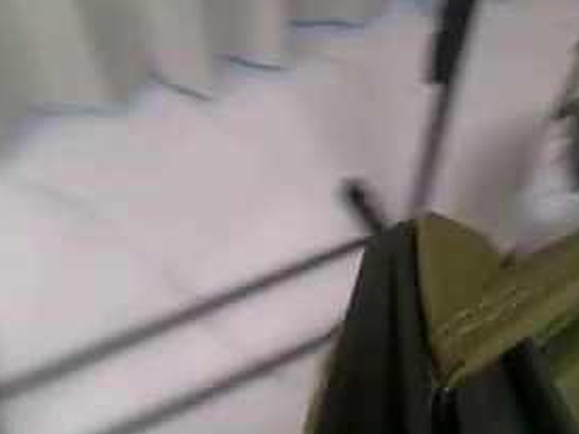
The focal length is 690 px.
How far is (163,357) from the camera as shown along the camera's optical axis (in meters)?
1.114

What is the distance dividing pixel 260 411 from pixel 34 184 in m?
0.624

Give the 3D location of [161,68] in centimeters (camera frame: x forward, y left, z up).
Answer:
(144.3, 25.5, 30.0)

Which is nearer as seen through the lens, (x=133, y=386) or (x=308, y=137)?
(x=133, y=386)

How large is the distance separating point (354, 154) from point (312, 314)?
1.234 feet

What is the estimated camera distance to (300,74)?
150.9 cm

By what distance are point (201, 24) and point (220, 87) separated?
0.600 feet

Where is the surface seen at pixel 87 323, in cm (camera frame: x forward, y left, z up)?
(115.3, 32.9, -17.8)

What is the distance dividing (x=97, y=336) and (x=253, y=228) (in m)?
0.328

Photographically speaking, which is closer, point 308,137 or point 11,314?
point 11,314

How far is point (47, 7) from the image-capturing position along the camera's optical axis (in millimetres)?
1229

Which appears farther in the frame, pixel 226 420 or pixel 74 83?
pixel 74 83

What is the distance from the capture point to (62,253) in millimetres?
1236

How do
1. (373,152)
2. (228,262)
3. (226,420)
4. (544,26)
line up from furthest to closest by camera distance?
(544,26) > (373,152) > (228,262) > (226,420)

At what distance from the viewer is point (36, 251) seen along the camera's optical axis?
1.240 m

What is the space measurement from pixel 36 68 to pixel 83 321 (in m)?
0.499

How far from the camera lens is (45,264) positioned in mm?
1222

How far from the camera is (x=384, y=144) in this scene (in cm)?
138.9

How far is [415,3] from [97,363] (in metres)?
1.096

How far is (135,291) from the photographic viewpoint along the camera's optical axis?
118.8 centimetres

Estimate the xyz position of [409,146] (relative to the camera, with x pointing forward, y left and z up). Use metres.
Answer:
(1.383, -0.249, 0.143)

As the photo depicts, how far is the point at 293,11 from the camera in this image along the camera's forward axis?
1.473m

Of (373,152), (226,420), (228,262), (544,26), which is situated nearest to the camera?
(226,420)
